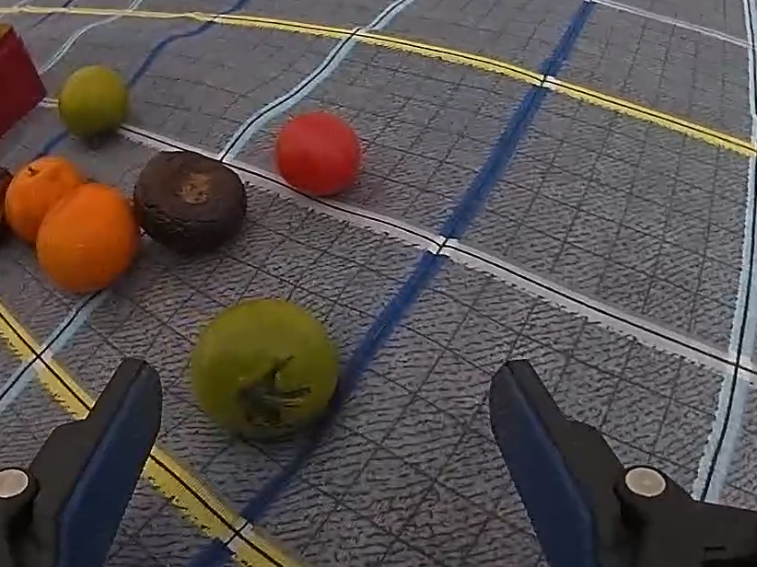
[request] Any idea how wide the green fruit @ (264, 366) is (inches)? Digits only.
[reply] 1.4
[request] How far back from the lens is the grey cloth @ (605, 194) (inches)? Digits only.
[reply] 7.3
